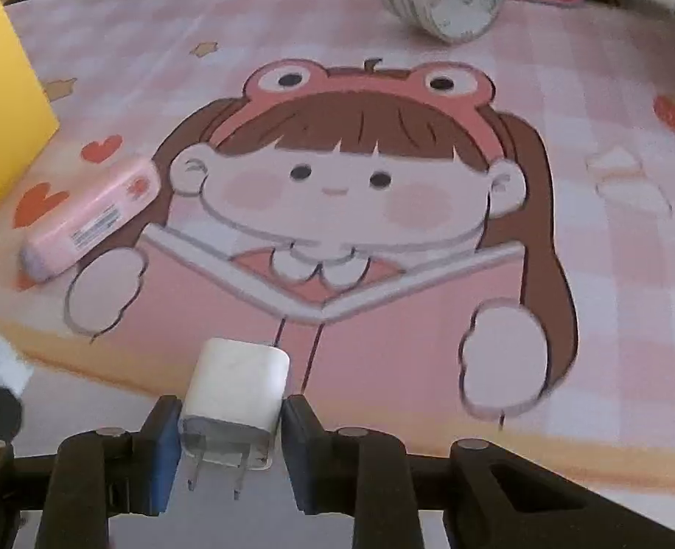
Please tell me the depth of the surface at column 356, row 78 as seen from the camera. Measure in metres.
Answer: around 0.301 m
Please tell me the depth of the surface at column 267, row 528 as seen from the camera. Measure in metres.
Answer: around 0.155 m
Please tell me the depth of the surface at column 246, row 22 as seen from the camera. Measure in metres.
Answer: around 0.361 m
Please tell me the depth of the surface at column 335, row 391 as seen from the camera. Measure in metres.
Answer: around 0.184 m
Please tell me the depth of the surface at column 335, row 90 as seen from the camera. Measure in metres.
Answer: around 0.294 m
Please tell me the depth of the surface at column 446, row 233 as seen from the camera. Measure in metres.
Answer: around 0.224 m
